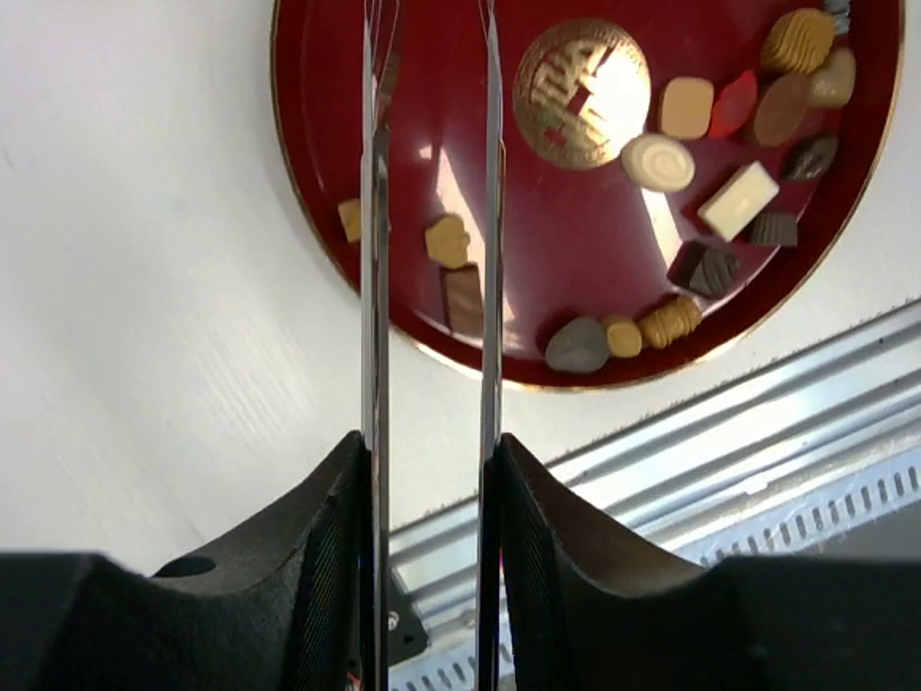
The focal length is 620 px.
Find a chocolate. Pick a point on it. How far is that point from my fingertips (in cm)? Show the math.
Where the fingertips would meet: at (429, 449), depth ~ 14.9 cm
Chocolate: at (813, 154), depth ~ 31.9 cm
Ahead = object depth - fingertip depth = 31.9 - 14.9 = 17.0 cm
Right of the fingertips ~ 19.5 cm
Down from the fingertips ~ -13.1 cm
Distance = sqrt(ahead**2 + right**2 + down**2) = sqrt(17.0**2 + 19.5**2 + (-13.1)**2) = 29.0 cm
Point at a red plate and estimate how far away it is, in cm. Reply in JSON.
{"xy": [592, 241], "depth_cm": 33.5}
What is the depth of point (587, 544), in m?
0.083
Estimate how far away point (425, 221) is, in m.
0.326
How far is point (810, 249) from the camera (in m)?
0.327
